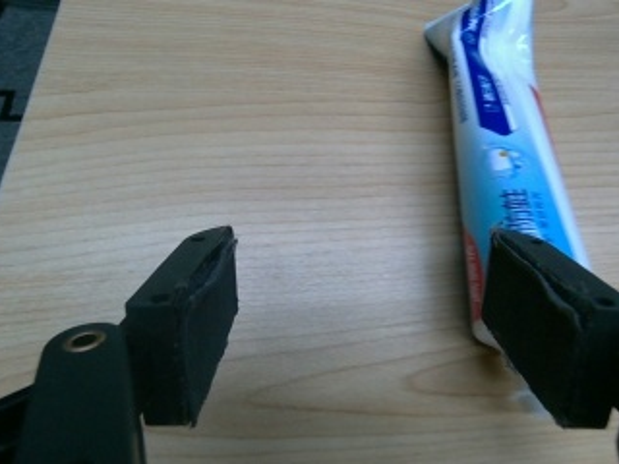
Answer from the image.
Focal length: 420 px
between pixel (78, 356) and pixel (176, 182) which is further from camera
pixel (176, 182)
Give me the depth of pixel (366, 323). In mm, please.
143
What depth would a depth sensor at the camera report for pixel (285, 428)? In mm, please.
124
what depth is pixel (403, 428) at
In mm, please.
128
Range to pixel (111, 159)? In mm, please.
165
